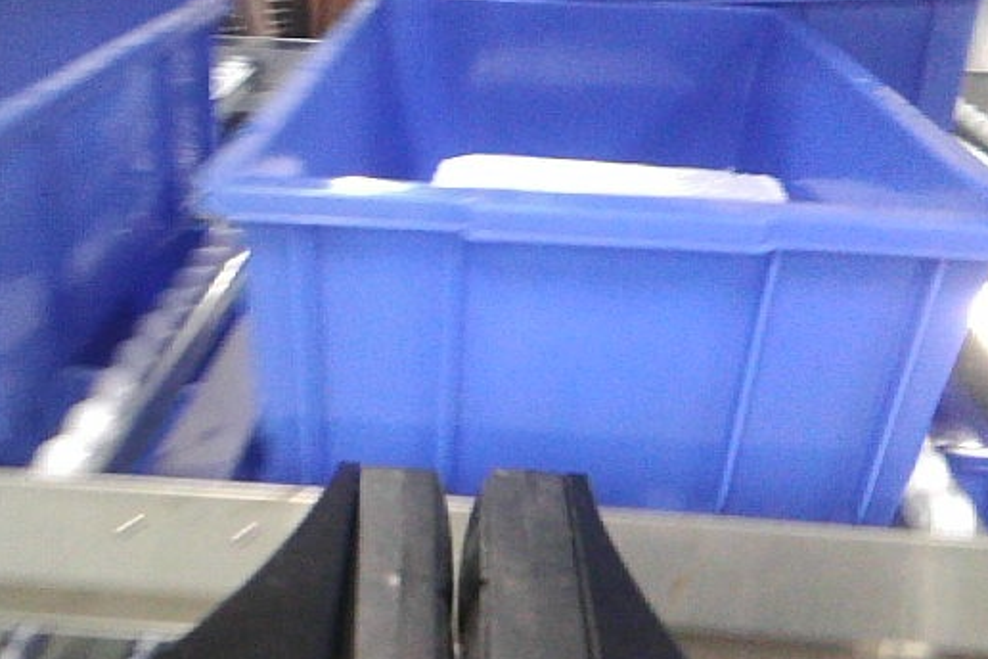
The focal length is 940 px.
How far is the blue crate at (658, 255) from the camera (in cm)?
40.7
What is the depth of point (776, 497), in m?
0.47
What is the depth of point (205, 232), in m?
0.80
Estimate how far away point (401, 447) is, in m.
0.47
